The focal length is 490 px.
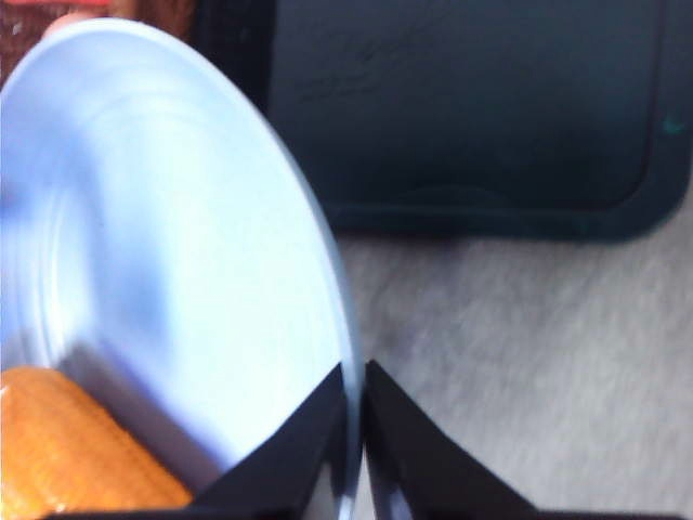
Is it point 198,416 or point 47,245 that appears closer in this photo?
point 198,416

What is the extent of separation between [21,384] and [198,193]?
0.107 meters

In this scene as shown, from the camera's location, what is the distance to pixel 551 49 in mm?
193

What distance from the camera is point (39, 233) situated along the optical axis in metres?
0.194

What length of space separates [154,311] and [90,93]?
0.243 feet

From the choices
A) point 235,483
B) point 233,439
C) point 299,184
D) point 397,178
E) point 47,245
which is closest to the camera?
point 235,483

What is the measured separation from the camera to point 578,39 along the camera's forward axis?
0.615 ft

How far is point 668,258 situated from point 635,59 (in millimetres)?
72

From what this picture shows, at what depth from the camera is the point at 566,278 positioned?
18.6 cm

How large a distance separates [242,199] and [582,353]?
0.134 m

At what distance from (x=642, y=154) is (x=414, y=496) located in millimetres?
155

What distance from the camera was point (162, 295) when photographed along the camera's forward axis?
16.8 centimetres

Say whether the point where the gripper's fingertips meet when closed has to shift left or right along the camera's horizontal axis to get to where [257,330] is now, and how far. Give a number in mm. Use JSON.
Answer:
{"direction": "left", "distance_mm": 30}

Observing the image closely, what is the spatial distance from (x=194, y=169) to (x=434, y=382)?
133mm

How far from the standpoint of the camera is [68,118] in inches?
6.52

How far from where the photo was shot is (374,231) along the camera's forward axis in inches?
9.25

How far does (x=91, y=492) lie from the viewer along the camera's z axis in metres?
0.157

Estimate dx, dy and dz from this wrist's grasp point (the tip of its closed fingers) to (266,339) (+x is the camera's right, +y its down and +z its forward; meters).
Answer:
(-0.027, -0.006, 0.020)

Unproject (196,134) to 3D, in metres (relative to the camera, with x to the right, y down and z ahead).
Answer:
(-0.047, -0.036, 0.144)

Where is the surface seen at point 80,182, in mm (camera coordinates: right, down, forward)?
(-101, -28, 181)

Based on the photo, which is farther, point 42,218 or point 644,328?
point 42,218

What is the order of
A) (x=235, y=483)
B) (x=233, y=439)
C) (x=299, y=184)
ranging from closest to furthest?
(x=235, y=483)
(x=299, y=184)
(x=233, y=439)

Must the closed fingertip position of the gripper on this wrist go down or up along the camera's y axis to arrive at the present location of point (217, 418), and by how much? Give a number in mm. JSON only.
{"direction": "down", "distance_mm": 21}

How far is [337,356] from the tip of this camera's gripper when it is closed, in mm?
7

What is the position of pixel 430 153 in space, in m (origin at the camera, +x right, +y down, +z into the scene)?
(0.034, -0.048, 0.220)

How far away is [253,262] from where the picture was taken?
142mm

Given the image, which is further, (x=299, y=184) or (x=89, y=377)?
(x=89, y=377)
